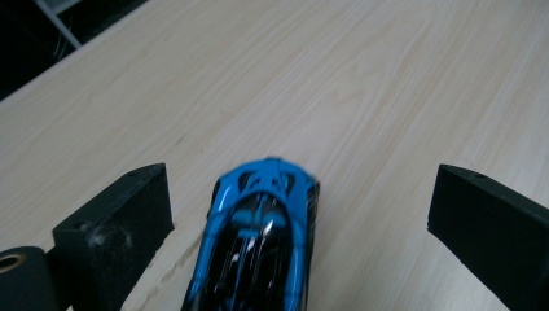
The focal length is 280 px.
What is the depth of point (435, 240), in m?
0.167
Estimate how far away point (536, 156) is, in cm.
18.1
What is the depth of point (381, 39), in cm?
27.1
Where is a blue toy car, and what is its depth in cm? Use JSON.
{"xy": [253, 268], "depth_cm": 14.5}
